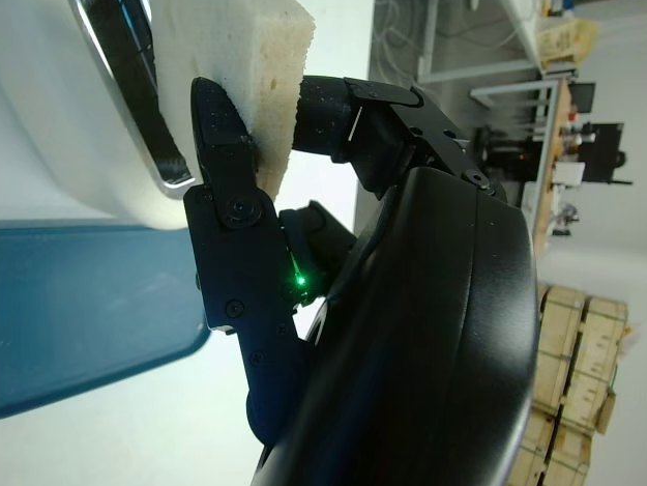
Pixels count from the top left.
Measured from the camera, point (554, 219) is 344.3 centimetres away.
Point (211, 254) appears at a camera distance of 7.3 centimetres.
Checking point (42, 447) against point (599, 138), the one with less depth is point (42, 447).
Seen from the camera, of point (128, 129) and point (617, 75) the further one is point (617, 75).
